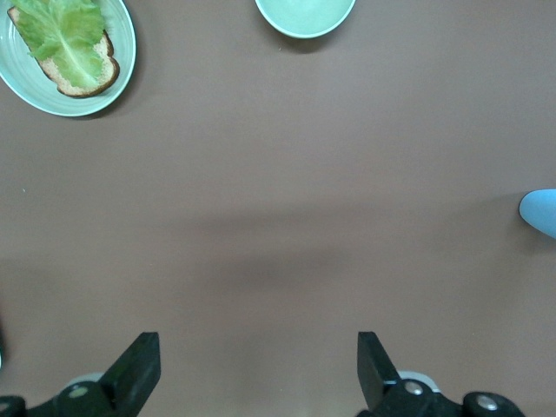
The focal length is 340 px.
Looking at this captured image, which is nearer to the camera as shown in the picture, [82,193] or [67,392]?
[67,392]

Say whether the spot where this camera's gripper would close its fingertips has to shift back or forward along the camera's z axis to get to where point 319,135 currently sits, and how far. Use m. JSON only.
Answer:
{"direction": "forward", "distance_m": 0.344}

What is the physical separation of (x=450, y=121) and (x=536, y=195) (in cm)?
17.4

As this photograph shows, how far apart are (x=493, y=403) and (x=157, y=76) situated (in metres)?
0.524

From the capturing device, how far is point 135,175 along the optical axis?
51.9 centimetres

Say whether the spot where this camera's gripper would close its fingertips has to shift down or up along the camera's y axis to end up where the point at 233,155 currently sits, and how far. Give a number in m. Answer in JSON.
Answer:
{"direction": "up", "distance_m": 0.148}

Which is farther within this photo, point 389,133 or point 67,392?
point 389,133

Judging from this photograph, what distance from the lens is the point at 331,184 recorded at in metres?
0.525

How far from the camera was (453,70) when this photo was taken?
1.602 feet

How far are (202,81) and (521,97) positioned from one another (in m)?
0.474

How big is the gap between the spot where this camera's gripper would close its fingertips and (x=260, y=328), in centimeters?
44.0

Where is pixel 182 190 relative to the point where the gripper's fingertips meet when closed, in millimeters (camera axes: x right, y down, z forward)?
(-144, -96, 361)

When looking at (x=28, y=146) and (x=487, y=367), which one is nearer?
(x=28, y=146)

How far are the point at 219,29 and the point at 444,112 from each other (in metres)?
0.351

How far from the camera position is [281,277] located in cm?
55.9

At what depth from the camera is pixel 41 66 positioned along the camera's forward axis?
0.469 meters

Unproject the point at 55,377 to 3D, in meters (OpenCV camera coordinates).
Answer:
(-0.406, 0.297, 0.600)

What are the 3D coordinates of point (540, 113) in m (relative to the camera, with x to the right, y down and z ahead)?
(0.392, -0.149, 0.503)

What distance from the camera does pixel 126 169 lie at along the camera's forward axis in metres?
0.517

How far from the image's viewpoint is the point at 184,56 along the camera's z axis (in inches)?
18.93

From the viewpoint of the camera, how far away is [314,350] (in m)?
0.591

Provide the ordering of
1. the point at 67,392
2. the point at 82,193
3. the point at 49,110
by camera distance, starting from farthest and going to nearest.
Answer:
the point at 82,193, the point at 49,110, the point at 67,392

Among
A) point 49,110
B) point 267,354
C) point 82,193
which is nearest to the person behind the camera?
point 49,110

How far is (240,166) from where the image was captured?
1.696 feet

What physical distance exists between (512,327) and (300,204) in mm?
436

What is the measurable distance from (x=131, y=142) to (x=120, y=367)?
0.453 meters

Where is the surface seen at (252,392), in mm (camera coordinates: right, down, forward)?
(-52, 328, 611)
